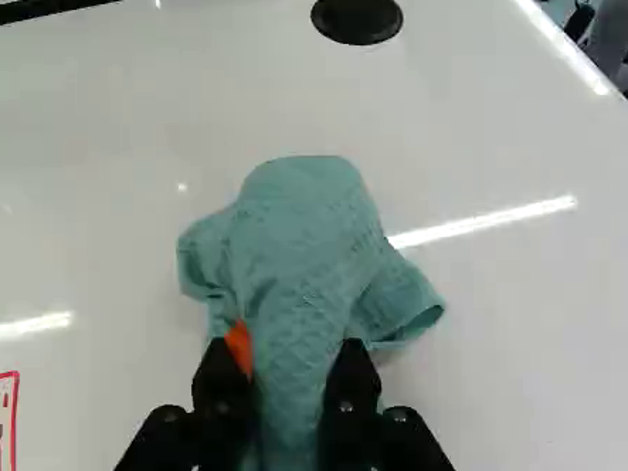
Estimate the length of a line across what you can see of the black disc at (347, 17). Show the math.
Physical size: about 8.9 cm
Edge pixels: (311, 17), (401, 17)
Size in the image = 401 - 311 = 90 px
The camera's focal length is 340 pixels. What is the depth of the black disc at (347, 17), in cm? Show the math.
Distance from the camera = focal length * physical size / size in the image = 340 * 8.9 / 90 = 33.6 cm
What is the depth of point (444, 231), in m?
0.24
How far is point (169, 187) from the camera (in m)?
0.26
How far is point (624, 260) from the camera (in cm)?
22.9
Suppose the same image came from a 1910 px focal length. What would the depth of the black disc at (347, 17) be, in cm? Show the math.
Distance from the camera = focal length * physical size / size in the image = 1910 * 8.9 / 90 = 188.9 cm
